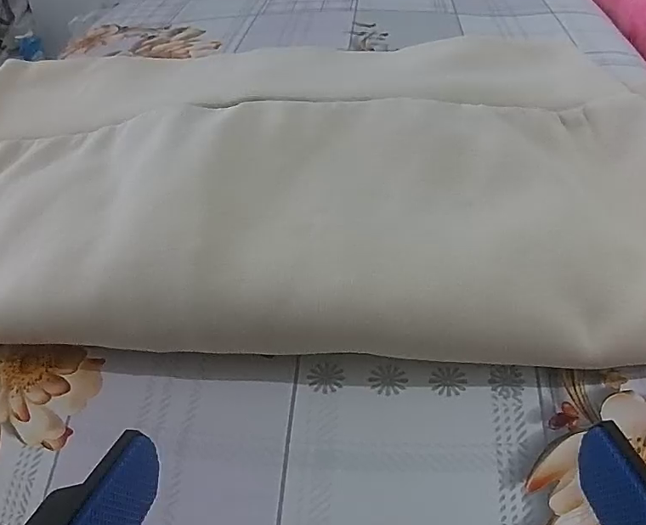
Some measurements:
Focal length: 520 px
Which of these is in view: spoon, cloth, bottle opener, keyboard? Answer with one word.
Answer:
Cloth
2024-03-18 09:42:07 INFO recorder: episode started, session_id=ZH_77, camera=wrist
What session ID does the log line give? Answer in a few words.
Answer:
ZH_77
I'd like to know which is nearer the camera: pixel (547,233) or pixel (533,51).
Answer:
Pixel (547,233), by the look of it.
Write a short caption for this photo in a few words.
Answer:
Cream fabric laid on a floral-patterned cover
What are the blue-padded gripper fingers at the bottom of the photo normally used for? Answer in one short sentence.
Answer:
They are used to grasp and hold objects.
